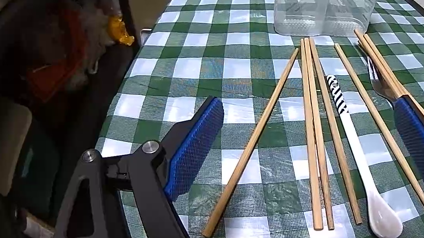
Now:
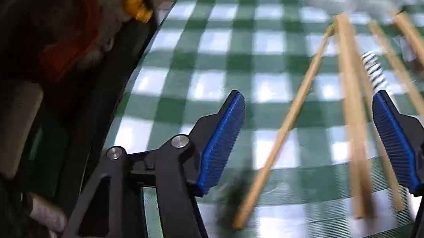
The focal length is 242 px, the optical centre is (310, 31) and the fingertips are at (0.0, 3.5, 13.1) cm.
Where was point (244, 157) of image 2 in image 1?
[211, 173]
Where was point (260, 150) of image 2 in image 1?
[226, 167]
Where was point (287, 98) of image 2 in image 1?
[253, 120]
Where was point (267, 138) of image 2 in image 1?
[233, 156]
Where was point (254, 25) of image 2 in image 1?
[225, 51]
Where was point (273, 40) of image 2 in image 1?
[242, 65]
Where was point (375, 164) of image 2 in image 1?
[334, 180]
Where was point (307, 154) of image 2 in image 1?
[270, 171]
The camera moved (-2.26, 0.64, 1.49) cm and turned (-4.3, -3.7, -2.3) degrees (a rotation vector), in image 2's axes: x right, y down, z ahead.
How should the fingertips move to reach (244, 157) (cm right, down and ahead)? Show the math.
In image 1: (211, 173)
Lens distortion: too large to triangulate
Depth ≈ 15.1 cm
Right of the camera ≈ -4.7 cm
Down from the camera ≈ 8.9 cm
From the fingertips = (right, down, depth) − fingertips = (-4.7, 8.9, 15.1) − (0.0, 3.5, 13.1) = (-4.7, 5.4, 2.0) cm
Between the fingers? no
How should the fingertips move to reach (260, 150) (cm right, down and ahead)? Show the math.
In image 1: (226, 167)
Lens distortion: too large to triangulate
Depth ≈ 15.8 cm
Right of the camera ≈ -3.6 cm
Down from the camera ≈ 8.6 cm
From the fingertips = (right, down, depth) − fingertips = (-3.6, 8.6, 15.8) − (0.0, 3.5, 13.1) = (-3.6, 5.1, 2.7) cm
Between the fingers? no
